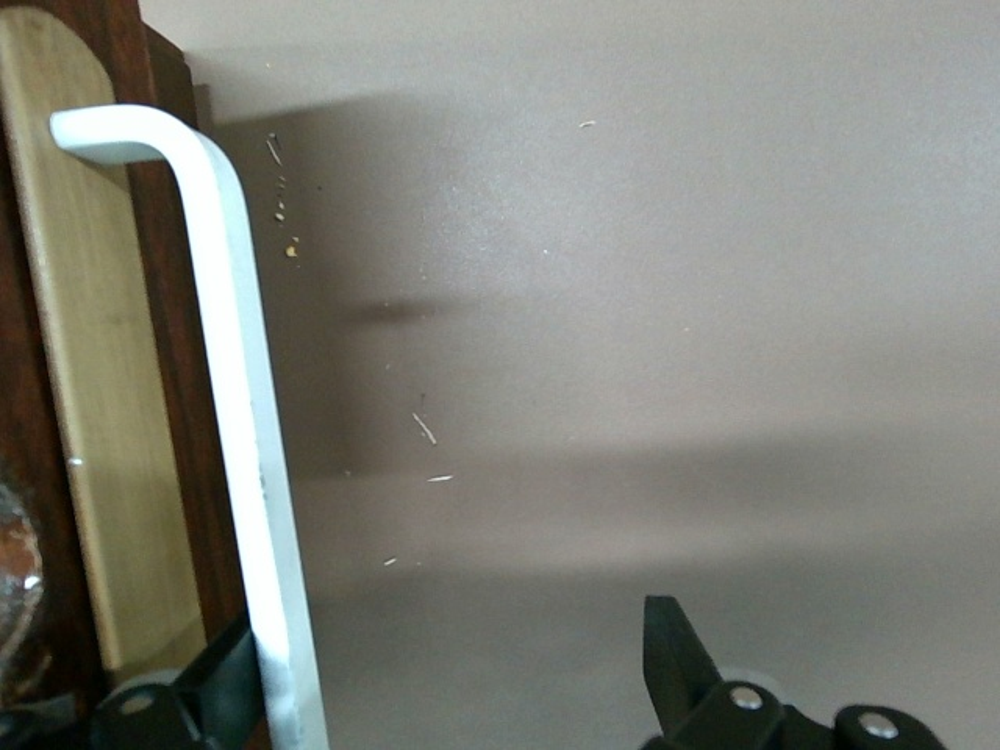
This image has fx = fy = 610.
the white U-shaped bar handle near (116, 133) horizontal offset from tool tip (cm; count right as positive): -7
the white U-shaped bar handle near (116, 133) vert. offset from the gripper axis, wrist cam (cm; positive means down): -12
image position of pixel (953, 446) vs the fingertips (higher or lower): higher
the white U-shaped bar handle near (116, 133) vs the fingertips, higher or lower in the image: higher
